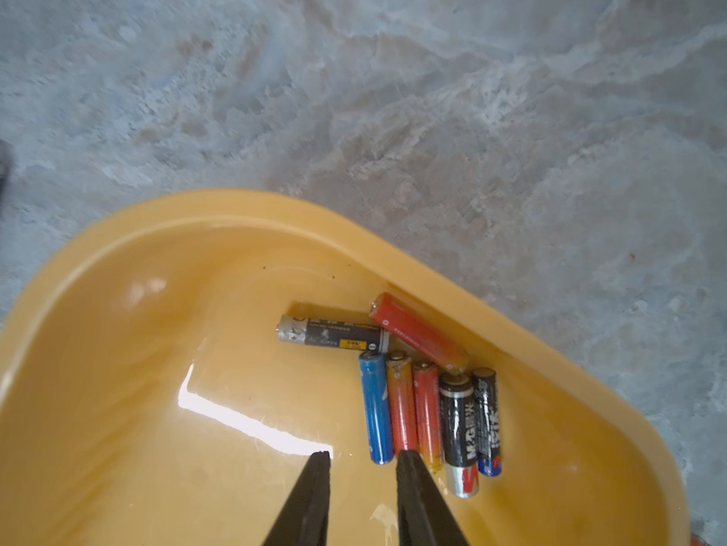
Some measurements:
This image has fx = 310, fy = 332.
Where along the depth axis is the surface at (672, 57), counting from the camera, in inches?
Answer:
5.0 in
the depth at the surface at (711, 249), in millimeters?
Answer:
137 mm
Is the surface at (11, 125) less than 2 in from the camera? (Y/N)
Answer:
N
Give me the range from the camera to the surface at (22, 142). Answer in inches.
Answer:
4.7 in
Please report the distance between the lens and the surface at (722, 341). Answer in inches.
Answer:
5.6 in
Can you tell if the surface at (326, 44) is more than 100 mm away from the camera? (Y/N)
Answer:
Y
